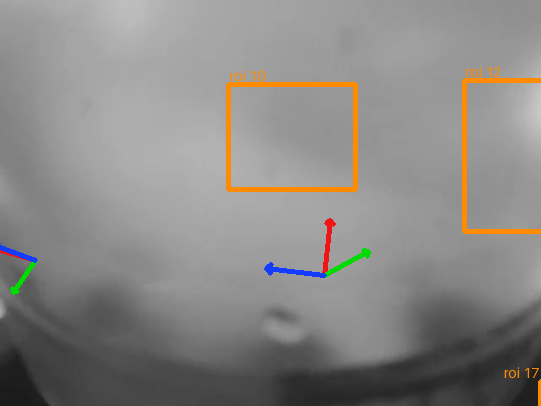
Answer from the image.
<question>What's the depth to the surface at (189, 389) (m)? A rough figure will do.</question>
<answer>0.06 metres.</answer>
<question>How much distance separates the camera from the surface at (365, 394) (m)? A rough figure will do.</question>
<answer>0.06 metres.</answer>
